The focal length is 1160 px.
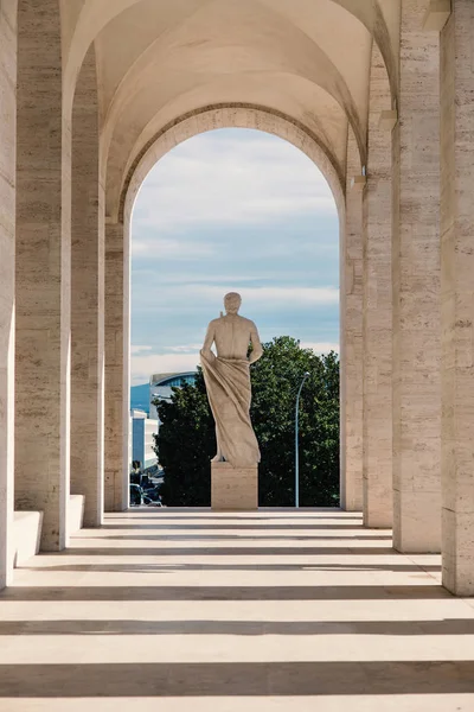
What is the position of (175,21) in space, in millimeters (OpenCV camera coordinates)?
(-942, -5150, 17953)

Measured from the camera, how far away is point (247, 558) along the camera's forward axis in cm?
1343

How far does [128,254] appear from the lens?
22.3 meters

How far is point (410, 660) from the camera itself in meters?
7.58

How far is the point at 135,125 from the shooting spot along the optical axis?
21.7m

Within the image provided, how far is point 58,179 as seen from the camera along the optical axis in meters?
14.3

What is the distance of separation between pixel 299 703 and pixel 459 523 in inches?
178

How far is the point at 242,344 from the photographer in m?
21.4

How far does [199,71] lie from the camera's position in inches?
826

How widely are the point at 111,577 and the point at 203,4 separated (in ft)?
31.7

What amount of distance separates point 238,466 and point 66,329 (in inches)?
279

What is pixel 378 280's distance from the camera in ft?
60.9

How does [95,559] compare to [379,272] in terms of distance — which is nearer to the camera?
[95,559]

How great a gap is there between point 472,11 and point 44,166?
5752mm

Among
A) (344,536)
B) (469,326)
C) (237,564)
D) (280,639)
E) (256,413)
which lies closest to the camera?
(280,639)

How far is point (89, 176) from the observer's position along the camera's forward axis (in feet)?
59.1

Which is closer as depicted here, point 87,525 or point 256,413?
point 87,525

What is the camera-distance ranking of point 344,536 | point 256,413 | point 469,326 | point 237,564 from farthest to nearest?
point 256,413 → point 344,536 → point 237,564 → point 469,326

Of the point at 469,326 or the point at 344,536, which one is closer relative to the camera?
the point at 469,326

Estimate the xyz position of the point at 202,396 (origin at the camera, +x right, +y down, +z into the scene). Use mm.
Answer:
(-1419, 1659, 47188)

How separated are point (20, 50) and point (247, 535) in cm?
720

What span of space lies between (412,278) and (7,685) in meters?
8.59

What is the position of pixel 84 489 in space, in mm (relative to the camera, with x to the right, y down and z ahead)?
(-2308, 2021, 17625)
